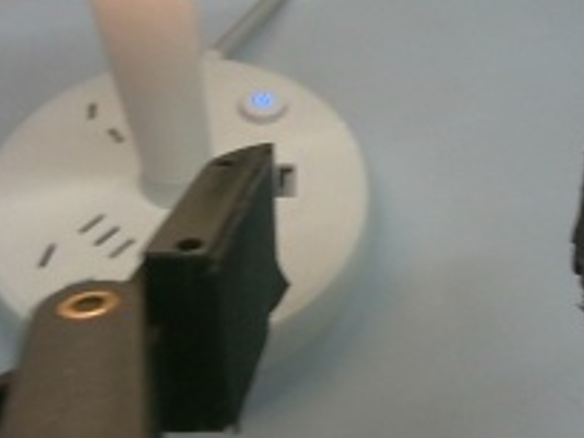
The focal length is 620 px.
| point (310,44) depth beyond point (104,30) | 13.2 cm |
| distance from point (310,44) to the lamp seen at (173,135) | 12.6 cm |
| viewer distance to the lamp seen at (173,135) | 16.6 cm |
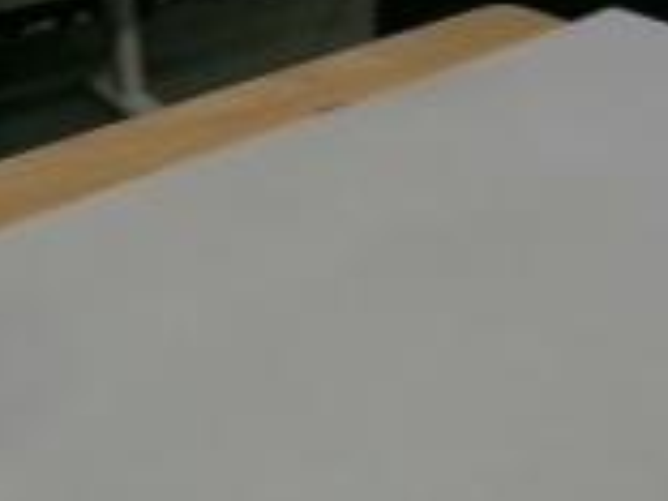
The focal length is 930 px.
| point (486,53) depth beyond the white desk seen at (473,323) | 27.3 cm |
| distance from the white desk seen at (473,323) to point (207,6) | 203.7 cm |
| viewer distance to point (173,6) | 226.6 cm |
